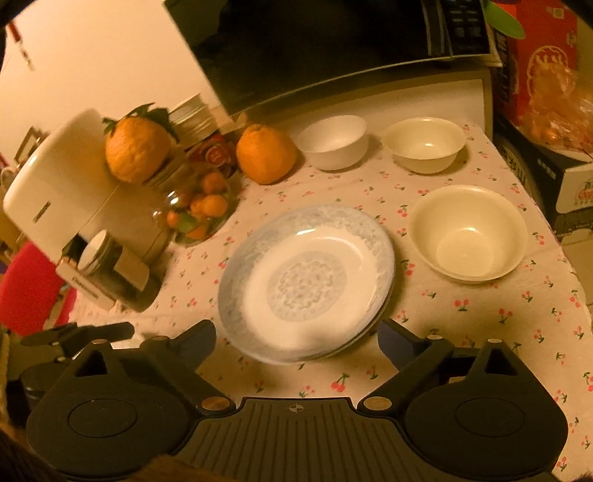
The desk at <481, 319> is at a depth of 8 in.
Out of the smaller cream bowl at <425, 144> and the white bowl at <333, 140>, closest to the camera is the smaller cream bowl.
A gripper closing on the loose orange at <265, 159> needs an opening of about 4 in.
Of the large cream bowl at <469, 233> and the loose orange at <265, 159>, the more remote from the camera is the loose orange.
